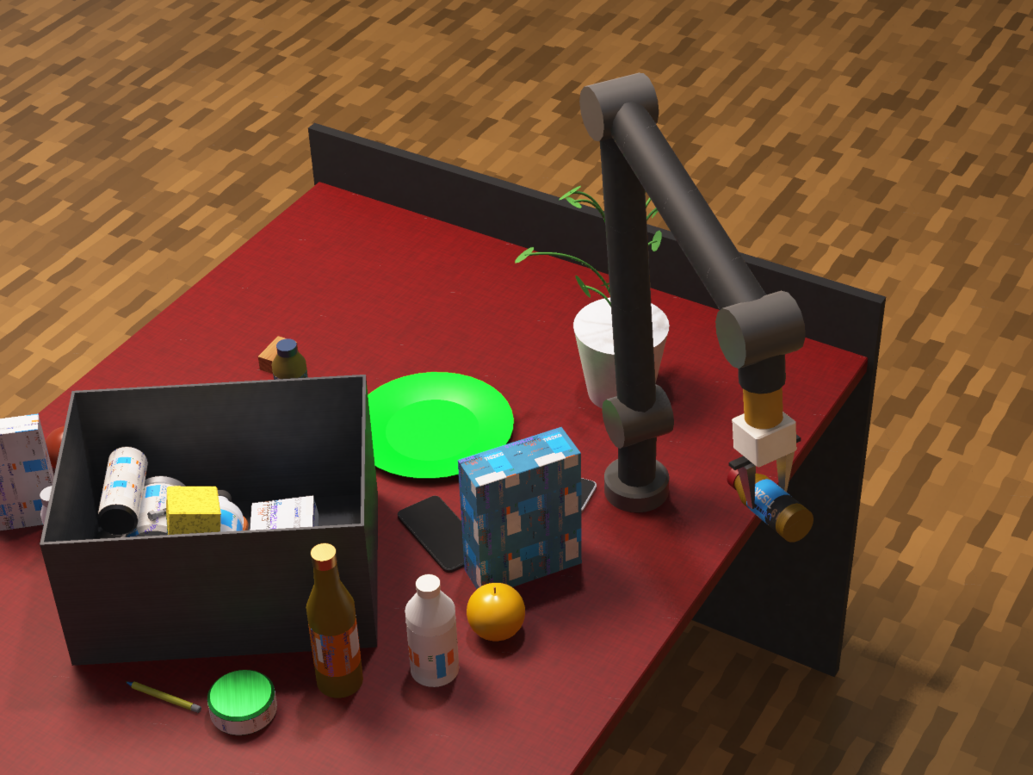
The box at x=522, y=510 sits 7.9 ft from the camera.
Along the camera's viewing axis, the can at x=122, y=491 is 8.0 ft out.
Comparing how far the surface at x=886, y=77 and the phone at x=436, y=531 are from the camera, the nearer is the phone at x=436, y=531.
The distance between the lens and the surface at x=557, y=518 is 8.0 ft.
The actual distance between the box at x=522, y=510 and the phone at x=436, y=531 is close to 0.7 ft.
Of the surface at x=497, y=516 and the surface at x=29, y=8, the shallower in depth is the surface at x=497, y=516.
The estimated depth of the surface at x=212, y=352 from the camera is 9.5 ft.
